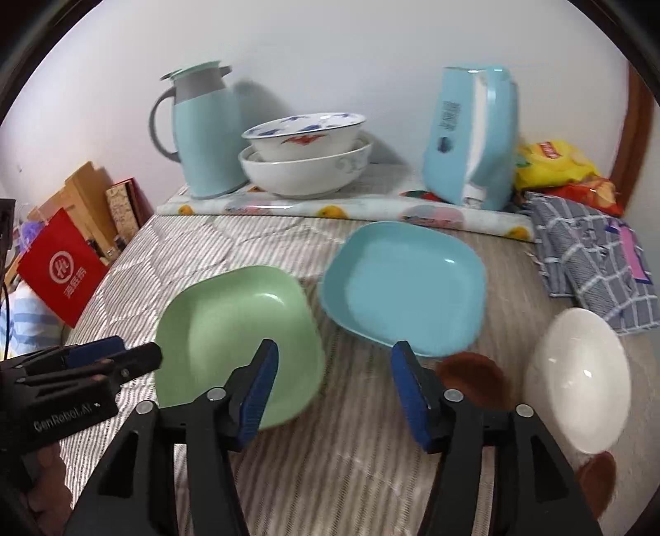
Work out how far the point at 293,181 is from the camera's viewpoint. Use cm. 29.3cm
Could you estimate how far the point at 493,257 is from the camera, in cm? 26.2cm
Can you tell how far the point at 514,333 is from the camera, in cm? 19.8cm
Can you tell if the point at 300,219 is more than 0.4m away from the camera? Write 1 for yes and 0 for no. 0
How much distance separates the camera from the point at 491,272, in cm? 24.9cm
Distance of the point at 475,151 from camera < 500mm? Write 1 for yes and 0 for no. 1
